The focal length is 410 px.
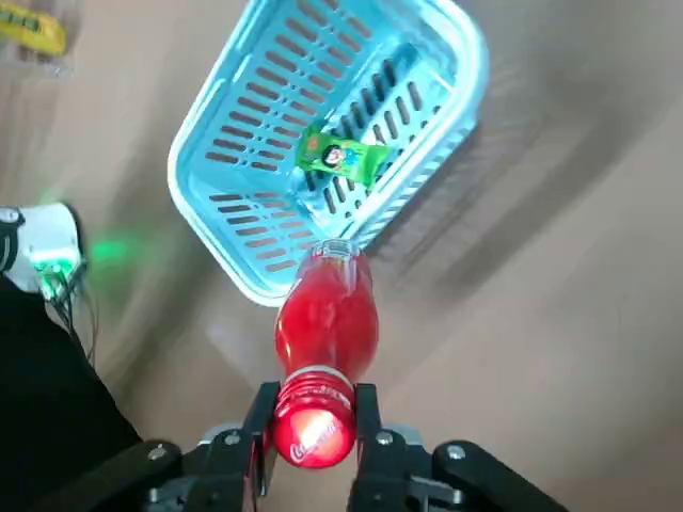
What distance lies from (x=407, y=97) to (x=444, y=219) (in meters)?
0.16

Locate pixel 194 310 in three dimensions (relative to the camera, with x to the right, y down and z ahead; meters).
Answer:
(-0.264, 0.095, 0.735)

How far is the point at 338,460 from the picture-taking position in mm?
128

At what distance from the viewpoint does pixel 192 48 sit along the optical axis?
67.4cm

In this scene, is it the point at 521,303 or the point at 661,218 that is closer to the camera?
the point at 661,218

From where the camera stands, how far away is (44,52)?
87.6 cm

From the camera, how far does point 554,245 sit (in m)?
0.45

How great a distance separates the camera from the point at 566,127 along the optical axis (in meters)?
0.43

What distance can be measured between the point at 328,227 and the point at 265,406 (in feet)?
1.51

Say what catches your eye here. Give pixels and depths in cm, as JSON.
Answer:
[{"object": "red cola bottle", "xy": [322, 320], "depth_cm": 17.5}]

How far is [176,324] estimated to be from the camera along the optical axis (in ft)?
2.50

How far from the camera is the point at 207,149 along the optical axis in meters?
0.48

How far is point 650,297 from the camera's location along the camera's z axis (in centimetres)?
41.2

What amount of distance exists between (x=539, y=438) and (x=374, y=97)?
46.0 cm

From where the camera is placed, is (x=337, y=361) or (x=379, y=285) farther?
(x=379, y=285)

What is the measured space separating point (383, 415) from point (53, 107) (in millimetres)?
928

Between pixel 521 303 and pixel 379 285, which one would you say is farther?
pixel 379 285

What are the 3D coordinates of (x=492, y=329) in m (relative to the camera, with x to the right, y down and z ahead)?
(0.178, 0.085, 0.490)
